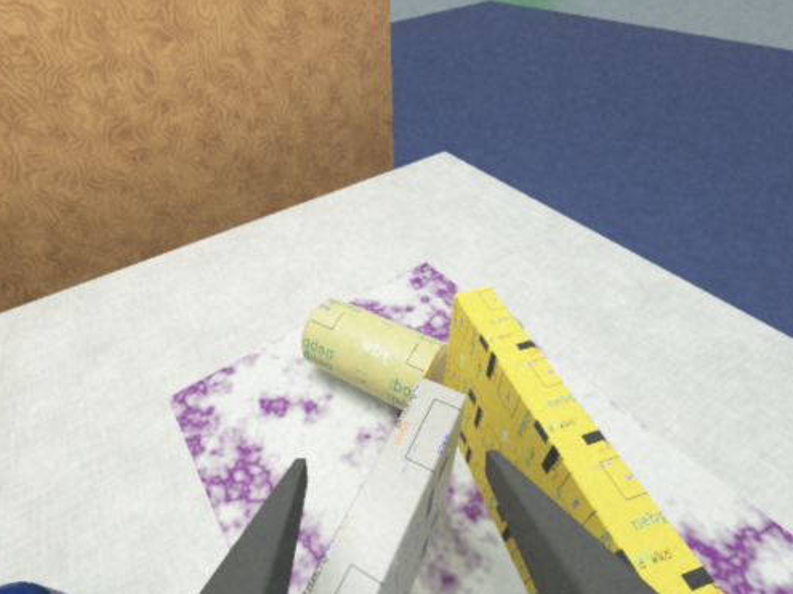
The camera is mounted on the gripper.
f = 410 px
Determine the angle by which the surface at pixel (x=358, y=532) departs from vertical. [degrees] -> about 90°
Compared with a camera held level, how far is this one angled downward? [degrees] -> about 44°
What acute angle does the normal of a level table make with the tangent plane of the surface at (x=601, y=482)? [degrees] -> about 90°
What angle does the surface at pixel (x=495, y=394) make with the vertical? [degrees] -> about 0°
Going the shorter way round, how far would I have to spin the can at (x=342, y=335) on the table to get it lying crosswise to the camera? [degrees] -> about 30°
